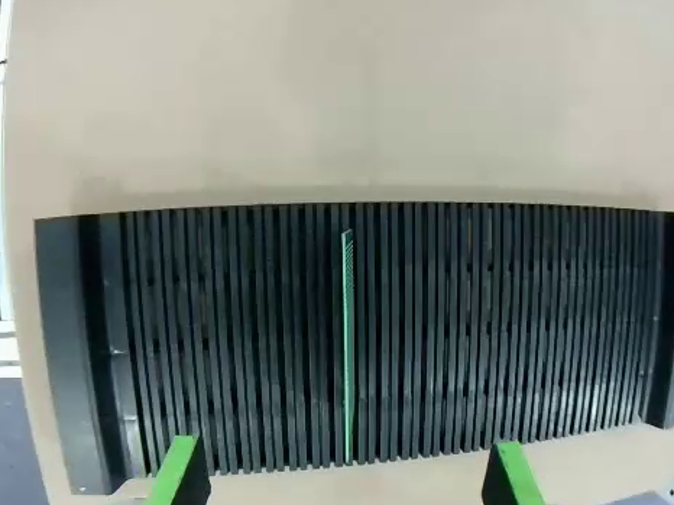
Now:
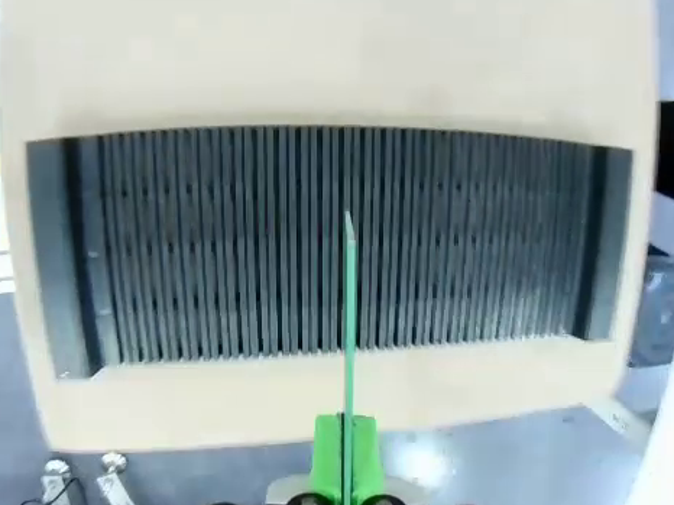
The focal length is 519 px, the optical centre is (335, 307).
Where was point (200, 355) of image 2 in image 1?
[239, 467]
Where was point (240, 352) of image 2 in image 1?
[286, 464]
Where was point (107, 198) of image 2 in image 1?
[132, 285]
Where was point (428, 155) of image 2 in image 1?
[499, 233]
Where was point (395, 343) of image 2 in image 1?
[461, 446]
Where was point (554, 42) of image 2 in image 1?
[620, 100]
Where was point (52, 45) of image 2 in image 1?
[66, 104]
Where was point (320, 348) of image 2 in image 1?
[377, 454]
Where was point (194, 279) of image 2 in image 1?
[233, 381]
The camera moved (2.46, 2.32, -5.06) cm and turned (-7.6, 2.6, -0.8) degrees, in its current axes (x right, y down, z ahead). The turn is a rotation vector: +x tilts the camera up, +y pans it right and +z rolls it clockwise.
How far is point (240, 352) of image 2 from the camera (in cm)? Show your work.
Match in image 1: (286, 464)
Lens distortion: small
Without the rotation = (286, 464) rotated by (7.6, -2.6, 0.8) degrees = (262, 391)
Parallax in y = 391 - 352 = 39 px
Pixels from centre = 391 - 307 = 84 px
Depth = (focal length * move down - pixels from centre * move ahead) / parallax = (519 * 2.32 - 84 * (-5.06)) / 39 = (1204.08 - (-425.04)) / 39 = 1629.12 / 39 = 41.8 cm
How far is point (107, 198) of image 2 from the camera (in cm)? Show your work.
Match in image 1: (132, 285)
Lens distortion: too large to triangulate
Depth by eye ~ 34.4 cm
